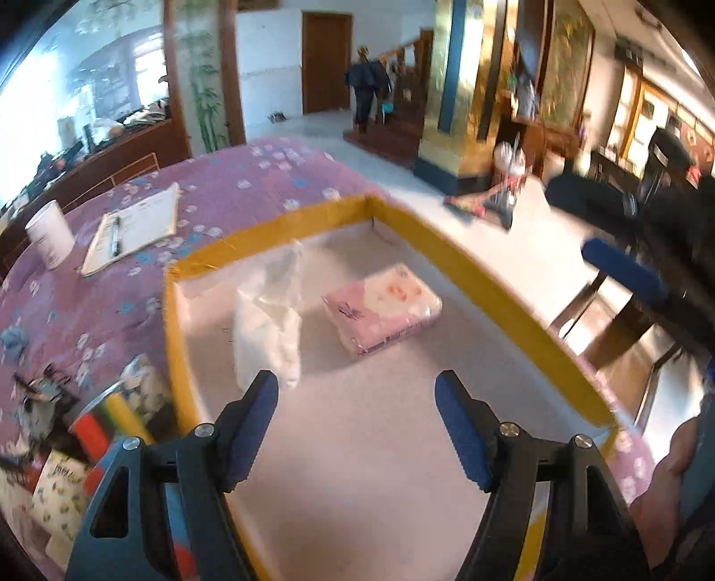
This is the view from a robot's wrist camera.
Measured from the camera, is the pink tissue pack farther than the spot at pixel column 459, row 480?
Yes.
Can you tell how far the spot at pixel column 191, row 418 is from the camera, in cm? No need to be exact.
Close to 13 centimeters.
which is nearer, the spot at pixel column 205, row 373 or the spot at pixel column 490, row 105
The spot at pixel column 205, row 373, by the look of it.
